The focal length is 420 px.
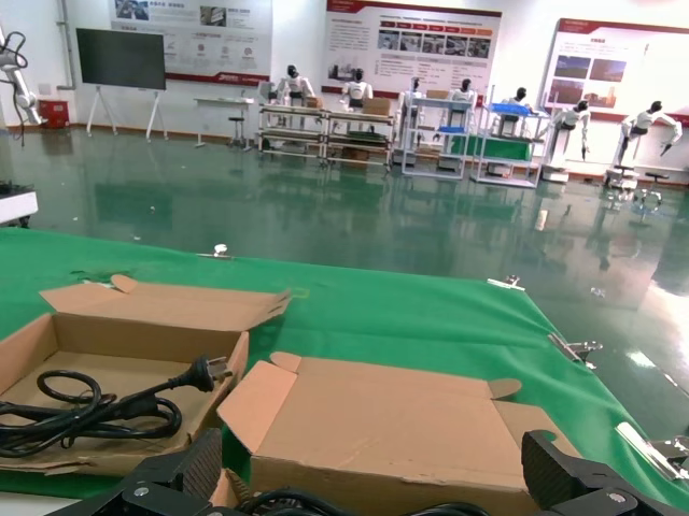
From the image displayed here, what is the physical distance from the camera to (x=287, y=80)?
5.63 meters

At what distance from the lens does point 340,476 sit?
0.32 m

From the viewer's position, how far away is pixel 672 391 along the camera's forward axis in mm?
1857

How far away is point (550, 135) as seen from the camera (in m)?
5.67

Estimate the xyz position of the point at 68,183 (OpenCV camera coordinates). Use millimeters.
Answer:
(-2638, -737, 3957)

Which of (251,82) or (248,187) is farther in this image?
(251,82)

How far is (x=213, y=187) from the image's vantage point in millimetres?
4289

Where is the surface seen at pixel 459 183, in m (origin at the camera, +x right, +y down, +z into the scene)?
(1.441, -0.997, 5.408)

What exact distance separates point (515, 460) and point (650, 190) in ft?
22.41

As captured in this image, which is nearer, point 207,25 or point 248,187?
point 248,187

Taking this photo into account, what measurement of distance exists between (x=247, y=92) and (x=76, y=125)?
8.738ft

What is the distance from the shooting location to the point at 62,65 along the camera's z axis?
5.79 meters

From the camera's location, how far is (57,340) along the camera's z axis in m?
0.51

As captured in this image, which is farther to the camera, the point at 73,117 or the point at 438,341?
the point at 73,117

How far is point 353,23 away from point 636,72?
381.5 centimetres

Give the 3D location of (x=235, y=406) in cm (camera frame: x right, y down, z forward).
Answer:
(-9.7, 12.7, 36.4)

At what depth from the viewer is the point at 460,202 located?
466.8 cm

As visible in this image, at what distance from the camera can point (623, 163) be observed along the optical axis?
5.73 m

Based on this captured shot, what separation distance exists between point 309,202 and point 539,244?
2151mm

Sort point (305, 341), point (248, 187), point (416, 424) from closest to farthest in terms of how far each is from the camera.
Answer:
1. point (416, 424)
2. point (305, 341)
3. point (248, 187)

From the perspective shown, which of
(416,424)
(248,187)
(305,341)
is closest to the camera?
(416,424)

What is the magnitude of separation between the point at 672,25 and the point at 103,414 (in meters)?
7.30

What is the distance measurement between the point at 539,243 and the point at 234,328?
3.60 m
